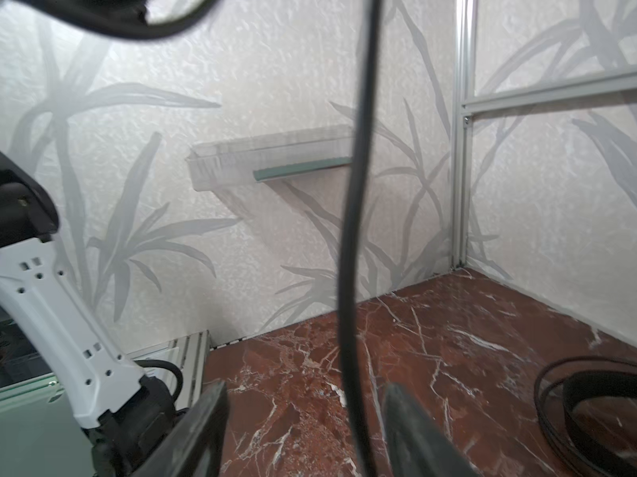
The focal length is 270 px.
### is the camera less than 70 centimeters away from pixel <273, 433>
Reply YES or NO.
YES

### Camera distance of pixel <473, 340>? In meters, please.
0.522 meters

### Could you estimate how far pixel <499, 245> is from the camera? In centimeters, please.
70.5 centimeters

